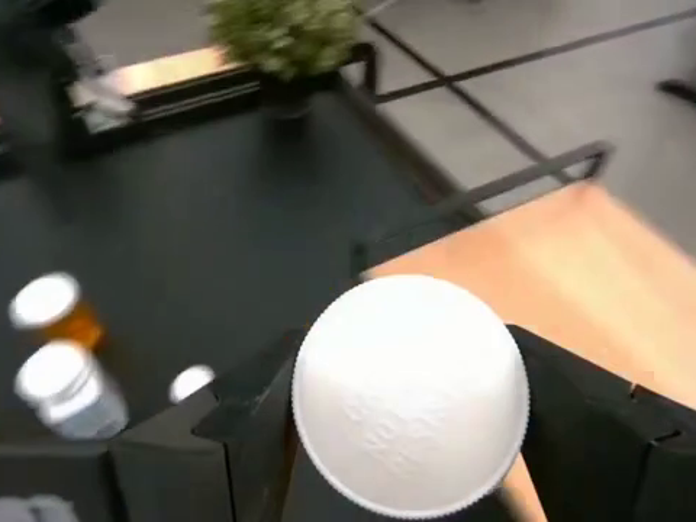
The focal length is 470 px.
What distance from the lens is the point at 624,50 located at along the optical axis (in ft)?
8.345

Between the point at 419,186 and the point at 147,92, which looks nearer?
the point at 419,186

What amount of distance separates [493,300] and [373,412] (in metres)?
0.209

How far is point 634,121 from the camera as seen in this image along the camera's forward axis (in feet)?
6.965

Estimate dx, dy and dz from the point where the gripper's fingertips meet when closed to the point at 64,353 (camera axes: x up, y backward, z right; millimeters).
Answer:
(-44, -213, -207)

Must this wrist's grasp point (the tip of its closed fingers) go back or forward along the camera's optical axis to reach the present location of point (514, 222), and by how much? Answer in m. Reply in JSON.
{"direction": "forward", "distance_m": 0.209}

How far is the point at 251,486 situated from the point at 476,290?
23.3 centimetres

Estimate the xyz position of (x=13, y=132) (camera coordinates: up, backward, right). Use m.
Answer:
(0.051, -0.187, -0.133)

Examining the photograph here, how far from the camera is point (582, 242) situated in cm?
30.7

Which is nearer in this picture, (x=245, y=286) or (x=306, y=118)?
(x=245, y=286)

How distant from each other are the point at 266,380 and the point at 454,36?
114.09 inches

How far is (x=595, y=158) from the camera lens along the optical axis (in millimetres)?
342

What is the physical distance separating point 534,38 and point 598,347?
111.51 inches

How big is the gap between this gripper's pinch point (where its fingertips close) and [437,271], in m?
0.188

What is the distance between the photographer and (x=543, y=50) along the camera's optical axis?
2526 mm

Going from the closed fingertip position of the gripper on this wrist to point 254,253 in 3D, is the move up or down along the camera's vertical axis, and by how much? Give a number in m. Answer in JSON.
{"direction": "up", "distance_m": 0.027}

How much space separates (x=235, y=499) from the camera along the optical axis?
2.42 inches

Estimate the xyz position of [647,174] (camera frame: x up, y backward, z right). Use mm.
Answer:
(351, -1883, 1221)

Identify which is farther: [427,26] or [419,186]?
[427,26]

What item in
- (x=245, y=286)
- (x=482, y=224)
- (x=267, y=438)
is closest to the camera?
(x=267, y=438)

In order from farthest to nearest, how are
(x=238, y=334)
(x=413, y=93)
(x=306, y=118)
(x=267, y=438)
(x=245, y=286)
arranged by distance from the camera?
1. (x=413, y=93)
2. (x=306, y=118)
3. (x=245, y=286)
4. (x=238, y=334)
5. (x=267, y=438)

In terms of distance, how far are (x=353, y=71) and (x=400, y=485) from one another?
2.305 ft

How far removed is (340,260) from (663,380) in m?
0.305

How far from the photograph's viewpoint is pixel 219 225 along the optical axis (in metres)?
0.514

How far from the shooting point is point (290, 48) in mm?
506

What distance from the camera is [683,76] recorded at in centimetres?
237.4

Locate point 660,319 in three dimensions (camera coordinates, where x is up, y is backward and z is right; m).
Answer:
(-0.034, -0.269, 0.183)
